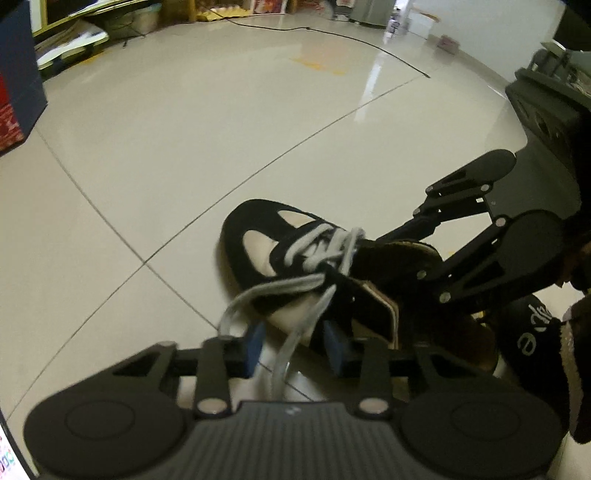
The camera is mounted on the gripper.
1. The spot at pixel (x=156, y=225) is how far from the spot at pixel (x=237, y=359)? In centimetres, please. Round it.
roughly 21 centimetres
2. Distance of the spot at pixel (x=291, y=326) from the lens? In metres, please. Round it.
roughly 0.18 metres
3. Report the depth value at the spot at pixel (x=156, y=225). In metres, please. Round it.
roughly 0.25 metres
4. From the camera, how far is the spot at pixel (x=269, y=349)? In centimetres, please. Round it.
roughly 21 centimetres
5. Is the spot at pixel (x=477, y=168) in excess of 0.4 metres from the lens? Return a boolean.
false
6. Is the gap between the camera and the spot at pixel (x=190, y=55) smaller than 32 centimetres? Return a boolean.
false
